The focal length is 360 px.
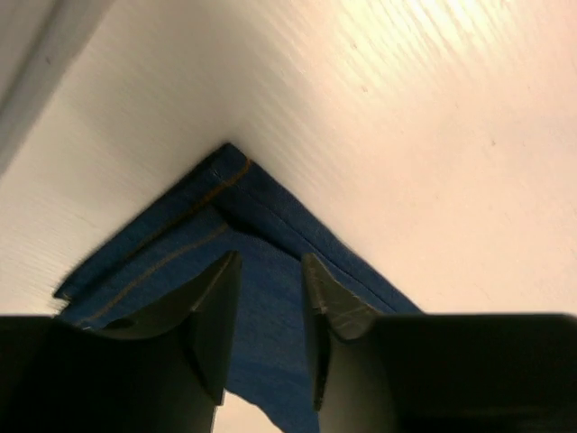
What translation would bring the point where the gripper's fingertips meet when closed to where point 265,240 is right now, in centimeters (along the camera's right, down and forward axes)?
(-0.4, -0.5, 4.9)

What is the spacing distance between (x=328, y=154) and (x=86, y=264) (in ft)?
0.516

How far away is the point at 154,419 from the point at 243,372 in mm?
237

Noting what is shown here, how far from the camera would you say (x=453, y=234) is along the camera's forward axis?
202 millimetres

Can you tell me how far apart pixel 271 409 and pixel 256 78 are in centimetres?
32.2

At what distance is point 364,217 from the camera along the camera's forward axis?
0.634 ft

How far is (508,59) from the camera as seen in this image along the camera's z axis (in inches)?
5.47

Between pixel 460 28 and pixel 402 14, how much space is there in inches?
0.92

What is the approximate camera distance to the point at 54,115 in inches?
5.96

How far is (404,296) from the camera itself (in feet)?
0.781

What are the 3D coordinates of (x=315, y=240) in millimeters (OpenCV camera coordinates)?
(19, 11, 200)

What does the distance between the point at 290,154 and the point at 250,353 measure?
0.175m

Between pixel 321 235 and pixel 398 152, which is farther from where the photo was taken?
pixel 321 235

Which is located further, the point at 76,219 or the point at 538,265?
the point at 538,265

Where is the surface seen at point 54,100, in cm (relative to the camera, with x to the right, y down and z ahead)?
(-9.6, -5.0, 14.7)

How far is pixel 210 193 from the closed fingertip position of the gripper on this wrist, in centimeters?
5.0

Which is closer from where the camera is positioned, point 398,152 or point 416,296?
point 398,152

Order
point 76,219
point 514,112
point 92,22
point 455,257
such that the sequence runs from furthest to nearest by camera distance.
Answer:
point 455,257, point 76,219, point 514,112, point 92,22

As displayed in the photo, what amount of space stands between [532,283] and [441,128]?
5.82 inches

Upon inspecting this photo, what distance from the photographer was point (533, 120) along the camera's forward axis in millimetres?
156

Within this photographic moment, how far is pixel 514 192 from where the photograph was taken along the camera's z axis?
7.21 inches

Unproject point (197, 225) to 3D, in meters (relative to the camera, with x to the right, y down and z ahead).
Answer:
(-0.045, 0.003, 0.189)

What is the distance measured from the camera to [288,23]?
0.130 meters

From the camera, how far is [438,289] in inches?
9.28

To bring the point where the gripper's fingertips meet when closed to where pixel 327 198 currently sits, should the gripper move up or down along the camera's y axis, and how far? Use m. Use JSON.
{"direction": "up", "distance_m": 0.028}

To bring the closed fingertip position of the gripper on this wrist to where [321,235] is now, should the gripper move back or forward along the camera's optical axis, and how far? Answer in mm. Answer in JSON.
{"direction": "forward", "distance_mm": 48}

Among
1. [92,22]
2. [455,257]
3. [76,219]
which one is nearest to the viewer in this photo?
[92,22]
